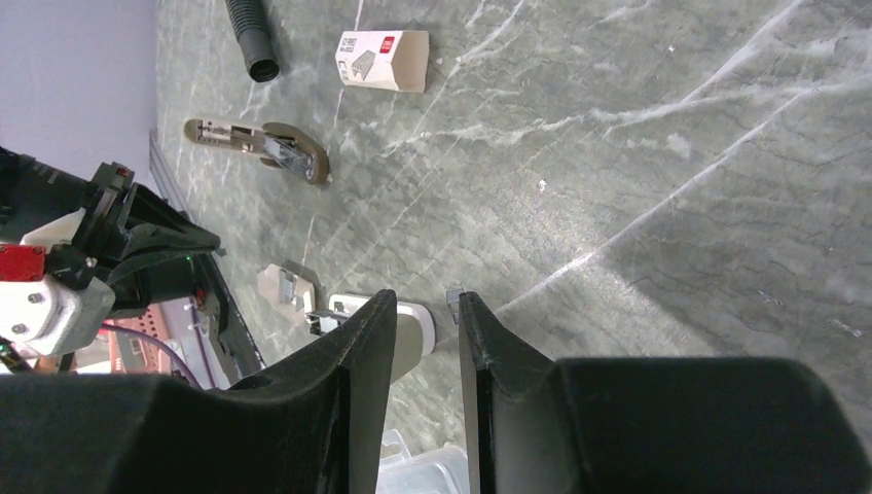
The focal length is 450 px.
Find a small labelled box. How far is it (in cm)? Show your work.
Pixel: (379, 56)
Edge pixels: (382, 31), (382, 87)
Apparent size = 87 - 31 = 56 px
Real size: about 2.7 cm
Distance from the camera = focal length * real size / apparent size = 450 * 2.7 / 56 = 21.7 cm
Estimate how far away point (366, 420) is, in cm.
9.6
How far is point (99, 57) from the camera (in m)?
0.623
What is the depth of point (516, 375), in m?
0.076
